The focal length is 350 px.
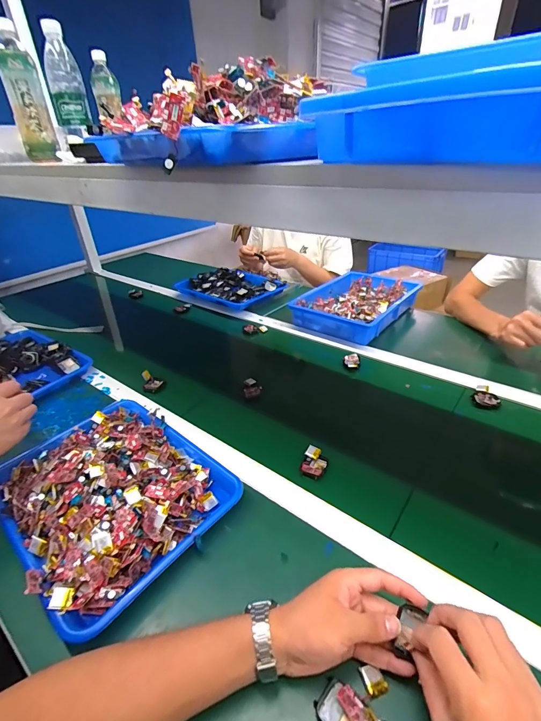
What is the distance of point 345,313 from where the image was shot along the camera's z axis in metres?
0.928

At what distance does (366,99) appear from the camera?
0.734 ft

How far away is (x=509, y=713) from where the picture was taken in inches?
9.23

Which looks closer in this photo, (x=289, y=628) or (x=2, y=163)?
(x=289, y=628)

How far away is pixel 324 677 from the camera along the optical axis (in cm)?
33.0

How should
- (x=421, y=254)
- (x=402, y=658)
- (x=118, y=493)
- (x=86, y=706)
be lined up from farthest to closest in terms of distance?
(x=421, y=254) → (x=118, y=493) → (x=402, y=658) → (x=86, y=706)

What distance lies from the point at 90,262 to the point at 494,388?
1.352 m

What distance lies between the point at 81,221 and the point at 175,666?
1360 mm

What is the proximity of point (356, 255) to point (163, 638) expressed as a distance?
277.4 cm

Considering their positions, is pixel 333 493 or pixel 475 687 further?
pixel 333 493

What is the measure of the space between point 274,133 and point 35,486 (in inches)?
20.72

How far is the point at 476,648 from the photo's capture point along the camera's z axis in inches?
10.25

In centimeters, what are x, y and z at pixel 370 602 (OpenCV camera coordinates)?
(9.9, 23.8, 34.5)

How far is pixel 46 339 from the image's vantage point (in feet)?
2.972

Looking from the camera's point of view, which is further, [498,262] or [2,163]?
[498,262]

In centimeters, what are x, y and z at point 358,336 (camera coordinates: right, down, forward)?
(21.0, -5.8, 83.3)

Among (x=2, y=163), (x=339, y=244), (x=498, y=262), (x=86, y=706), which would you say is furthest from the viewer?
(x=339, y=244)

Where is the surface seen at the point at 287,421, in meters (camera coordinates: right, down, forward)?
(0.038, 0.133, 0.759)

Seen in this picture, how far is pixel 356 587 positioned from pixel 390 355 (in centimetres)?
54.2

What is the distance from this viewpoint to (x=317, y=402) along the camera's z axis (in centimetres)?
77.7

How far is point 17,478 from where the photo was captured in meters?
0.519

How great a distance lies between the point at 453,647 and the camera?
0.868 feet

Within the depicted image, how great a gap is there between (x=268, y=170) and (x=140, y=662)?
1.450ft
